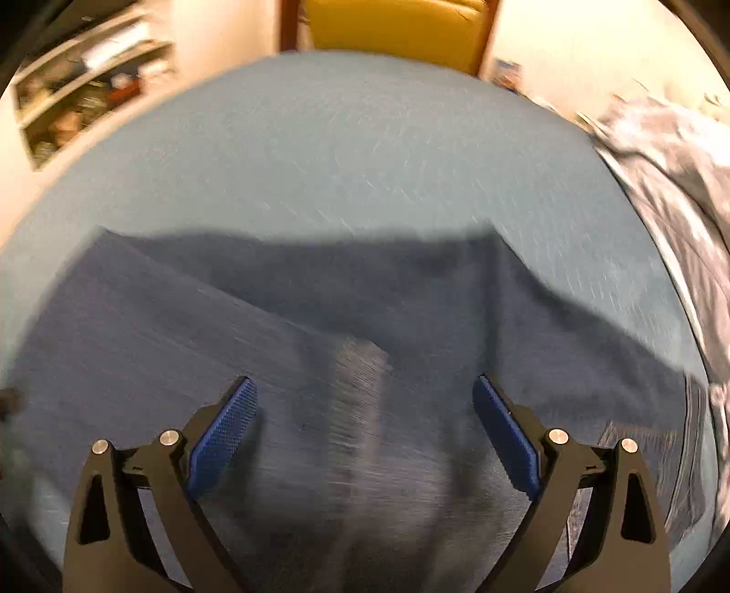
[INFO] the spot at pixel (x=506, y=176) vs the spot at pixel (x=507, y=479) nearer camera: The spot at pixel (x=507, y=479)
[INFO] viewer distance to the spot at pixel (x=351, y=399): 0.143m
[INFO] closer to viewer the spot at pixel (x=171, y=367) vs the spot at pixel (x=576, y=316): The spot at pixel (x=171, y=367)
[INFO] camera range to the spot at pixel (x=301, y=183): 0.262m
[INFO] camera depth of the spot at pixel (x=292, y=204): 0.242m
